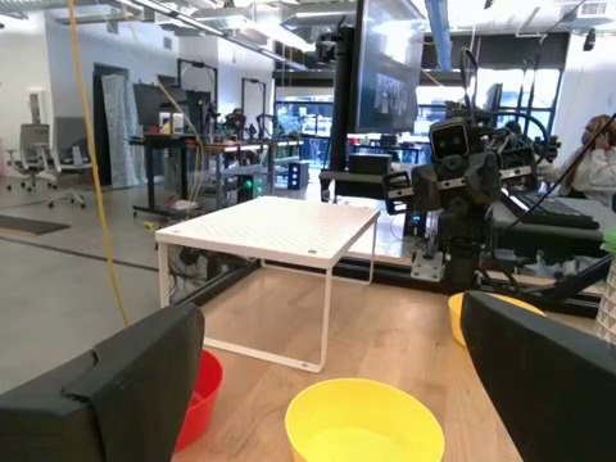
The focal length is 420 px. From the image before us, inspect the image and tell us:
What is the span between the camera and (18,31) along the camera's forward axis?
484.0cm

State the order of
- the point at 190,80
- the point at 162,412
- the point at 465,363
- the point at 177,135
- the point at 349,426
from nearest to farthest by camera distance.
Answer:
the point at 162,412 → the point at 349,426 → the point at 465,363 → the point at 177,135 → the point at 190,80

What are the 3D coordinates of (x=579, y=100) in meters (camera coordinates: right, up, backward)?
(2.999, 1.441, -4.702)

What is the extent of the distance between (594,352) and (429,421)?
11.18 inches

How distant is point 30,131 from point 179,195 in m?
2.553

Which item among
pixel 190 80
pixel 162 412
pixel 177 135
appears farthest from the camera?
pixel 190 80

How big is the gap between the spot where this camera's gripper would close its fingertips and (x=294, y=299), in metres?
0.549

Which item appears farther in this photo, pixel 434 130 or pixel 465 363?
pixel 434 130

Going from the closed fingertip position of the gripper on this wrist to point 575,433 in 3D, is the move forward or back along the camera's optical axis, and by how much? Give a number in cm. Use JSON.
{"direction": "back", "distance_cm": 3.8}

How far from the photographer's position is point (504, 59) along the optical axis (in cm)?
479.8

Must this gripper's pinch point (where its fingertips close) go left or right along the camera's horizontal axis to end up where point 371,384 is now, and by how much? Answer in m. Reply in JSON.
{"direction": "right", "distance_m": 0.049}

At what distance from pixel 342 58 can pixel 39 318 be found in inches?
87.35

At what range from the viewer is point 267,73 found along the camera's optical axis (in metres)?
4.958

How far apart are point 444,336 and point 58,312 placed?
2.477 metres

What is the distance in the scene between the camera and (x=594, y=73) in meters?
4.636

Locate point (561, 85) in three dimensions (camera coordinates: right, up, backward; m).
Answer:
(2.801, 1.612, -4.697)

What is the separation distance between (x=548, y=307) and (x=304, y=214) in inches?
16.40

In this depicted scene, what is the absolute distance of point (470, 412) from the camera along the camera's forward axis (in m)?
0.409

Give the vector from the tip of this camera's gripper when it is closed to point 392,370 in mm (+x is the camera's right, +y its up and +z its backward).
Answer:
(90, -138, -365)

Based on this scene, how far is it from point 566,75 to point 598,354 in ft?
18.555

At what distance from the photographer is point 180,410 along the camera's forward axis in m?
0.089

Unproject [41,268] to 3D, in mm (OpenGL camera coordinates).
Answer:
(-2019, -287, -3042)

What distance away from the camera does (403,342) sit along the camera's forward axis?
54.1 cm

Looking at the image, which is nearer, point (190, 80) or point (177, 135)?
point (177, 135)

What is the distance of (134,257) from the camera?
11.195 ft

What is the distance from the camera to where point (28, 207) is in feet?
15.875
